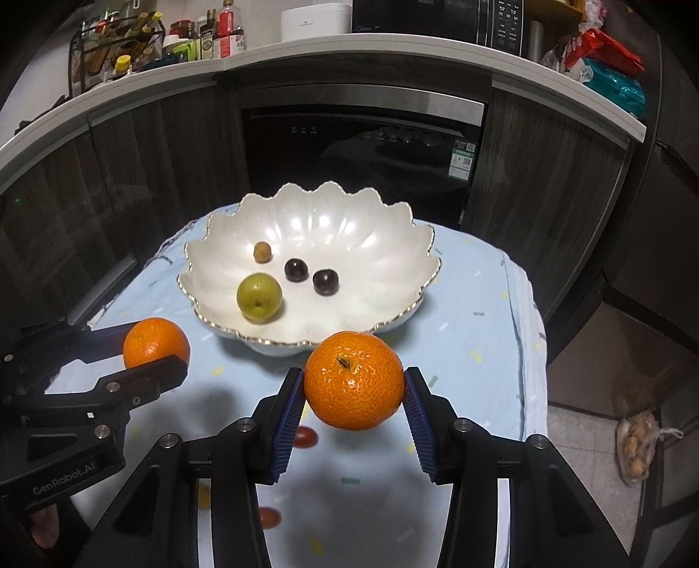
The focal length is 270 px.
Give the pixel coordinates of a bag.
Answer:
(635, 446)

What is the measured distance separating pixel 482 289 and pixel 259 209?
324 mm

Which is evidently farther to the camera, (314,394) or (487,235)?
(487,235)

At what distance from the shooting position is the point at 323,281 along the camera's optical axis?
11.51 inches

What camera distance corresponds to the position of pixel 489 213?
506 millimetres

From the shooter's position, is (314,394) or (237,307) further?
(237,307)

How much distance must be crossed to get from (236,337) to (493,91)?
55.5 cm

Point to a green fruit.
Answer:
(259, 297)

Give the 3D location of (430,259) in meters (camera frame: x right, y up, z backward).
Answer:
(0.079, 0.043, -0.266)

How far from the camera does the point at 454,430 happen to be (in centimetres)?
7.3

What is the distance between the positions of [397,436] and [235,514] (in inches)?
7.08

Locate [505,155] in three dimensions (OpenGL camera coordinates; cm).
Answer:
(29.5, 28.3, -40.7)

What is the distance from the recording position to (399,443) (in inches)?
7.66

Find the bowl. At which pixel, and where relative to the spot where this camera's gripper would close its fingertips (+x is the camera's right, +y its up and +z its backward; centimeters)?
(371, 236), offset (2.3, 12.5, -23.1)

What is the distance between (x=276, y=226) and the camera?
36.6 centimetres

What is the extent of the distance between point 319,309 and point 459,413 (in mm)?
176

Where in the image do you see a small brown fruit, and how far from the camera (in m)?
[262, 252], 0.330 m

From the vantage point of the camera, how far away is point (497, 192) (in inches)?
18.45

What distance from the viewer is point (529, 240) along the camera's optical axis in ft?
1.642

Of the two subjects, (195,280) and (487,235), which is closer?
(195,280)

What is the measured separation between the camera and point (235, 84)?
476mm
